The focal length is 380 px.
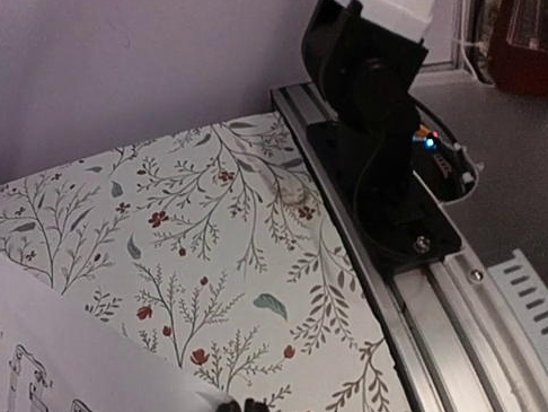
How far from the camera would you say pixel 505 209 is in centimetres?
29.2

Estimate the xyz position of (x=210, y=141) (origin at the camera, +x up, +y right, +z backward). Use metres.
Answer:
(0.071, -0.070, -0.416)

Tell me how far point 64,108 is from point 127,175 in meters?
0.15

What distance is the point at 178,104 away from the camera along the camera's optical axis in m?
0.47

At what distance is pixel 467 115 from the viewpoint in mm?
405

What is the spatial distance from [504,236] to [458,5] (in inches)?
13.88

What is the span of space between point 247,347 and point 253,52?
357mm

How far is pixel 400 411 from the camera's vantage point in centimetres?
18.8

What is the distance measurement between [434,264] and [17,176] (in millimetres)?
525

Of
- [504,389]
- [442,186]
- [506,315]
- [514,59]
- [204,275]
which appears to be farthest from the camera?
[514,59]

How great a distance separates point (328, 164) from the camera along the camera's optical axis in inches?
13.63

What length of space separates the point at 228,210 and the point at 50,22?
1.013ft

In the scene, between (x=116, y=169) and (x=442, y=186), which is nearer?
(x=442, y=186)

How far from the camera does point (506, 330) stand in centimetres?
21.3

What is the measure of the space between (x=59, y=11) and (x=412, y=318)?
0.46 m

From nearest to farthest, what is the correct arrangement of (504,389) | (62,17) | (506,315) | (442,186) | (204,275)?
(504,389), (506,315), (204,275), (442,186), (62,17)

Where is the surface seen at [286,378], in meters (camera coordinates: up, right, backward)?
(-0.102, 0.009, -0.212)

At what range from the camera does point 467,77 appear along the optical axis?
0.48 metres

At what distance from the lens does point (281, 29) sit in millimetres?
441

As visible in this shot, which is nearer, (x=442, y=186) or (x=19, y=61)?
(x=442, y=186)

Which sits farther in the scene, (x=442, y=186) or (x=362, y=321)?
(x=442, y=186)

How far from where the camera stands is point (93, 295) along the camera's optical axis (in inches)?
10.68

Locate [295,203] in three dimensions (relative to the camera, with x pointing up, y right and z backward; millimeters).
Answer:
(2, 19, -326)
